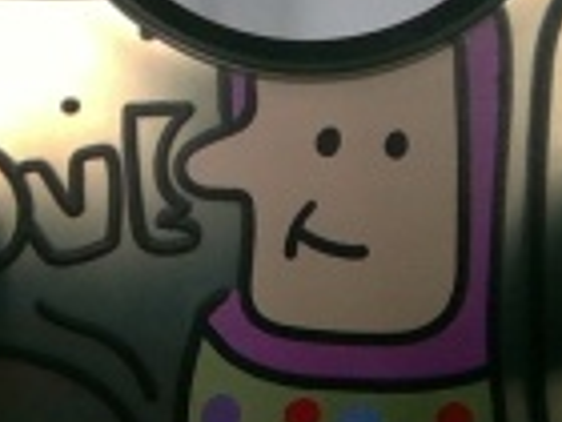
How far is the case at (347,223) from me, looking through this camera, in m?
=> 0.087 metres.
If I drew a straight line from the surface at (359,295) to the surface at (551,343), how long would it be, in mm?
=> 20 millimetres.
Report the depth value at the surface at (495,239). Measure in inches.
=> 3.5 inches.
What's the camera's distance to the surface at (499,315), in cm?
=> 9.0 centimetres.
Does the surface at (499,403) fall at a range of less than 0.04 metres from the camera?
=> No.
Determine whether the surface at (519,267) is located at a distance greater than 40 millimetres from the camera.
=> Yes.
